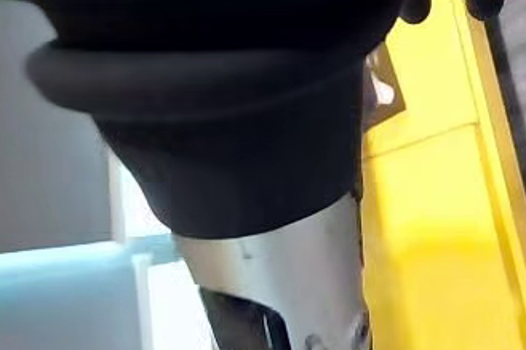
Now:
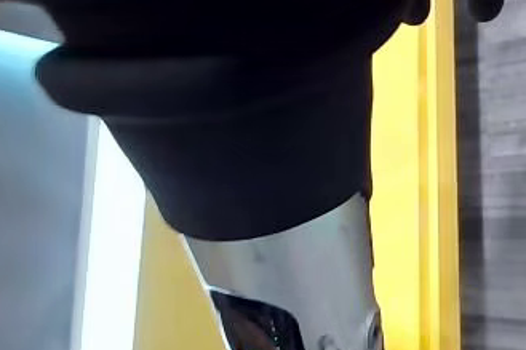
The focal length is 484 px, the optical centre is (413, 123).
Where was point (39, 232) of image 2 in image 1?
out of view
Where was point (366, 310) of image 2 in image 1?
on the gripper
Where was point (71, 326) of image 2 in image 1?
out of view
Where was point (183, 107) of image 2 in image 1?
on the gripper
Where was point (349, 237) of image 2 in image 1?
on the gripper
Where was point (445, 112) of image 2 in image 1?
out of view
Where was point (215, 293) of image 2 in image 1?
on the gripper
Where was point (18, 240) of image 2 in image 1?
out of view
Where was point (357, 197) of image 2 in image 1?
on the gripper
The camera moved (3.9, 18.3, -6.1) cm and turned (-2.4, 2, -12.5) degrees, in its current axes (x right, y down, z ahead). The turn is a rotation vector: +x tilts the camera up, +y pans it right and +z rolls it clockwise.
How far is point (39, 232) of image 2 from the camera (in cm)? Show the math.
Match in image 1: out of view, so can't triangulate
Depth by eye ~ 84.6 cm
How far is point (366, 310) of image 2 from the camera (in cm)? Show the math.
Match in image 1: it moves with the camera, so can't triangulate
Depth by eye ~ 7.7 cm
